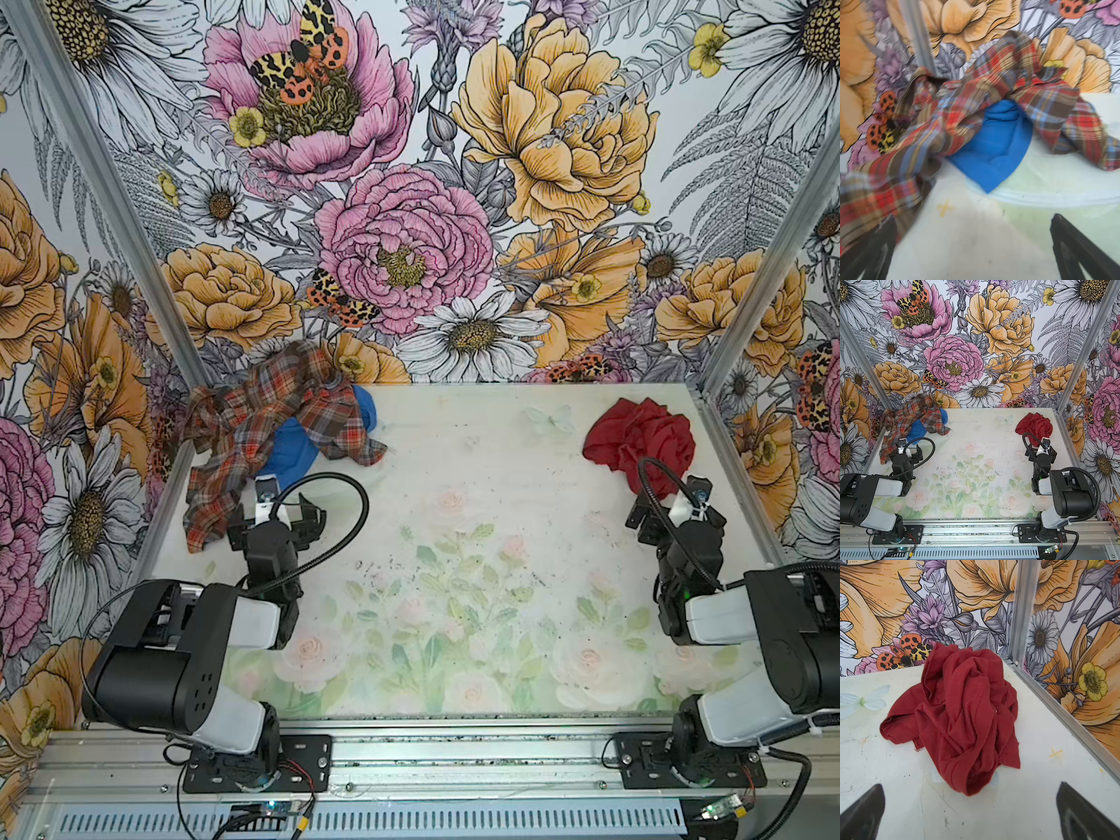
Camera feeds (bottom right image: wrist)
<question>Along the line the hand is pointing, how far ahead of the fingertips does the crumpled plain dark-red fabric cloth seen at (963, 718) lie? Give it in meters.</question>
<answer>0.107 meters</answer>
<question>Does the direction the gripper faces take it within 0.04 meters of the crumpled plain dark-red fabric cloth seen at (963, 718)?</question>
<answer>yes</answer>
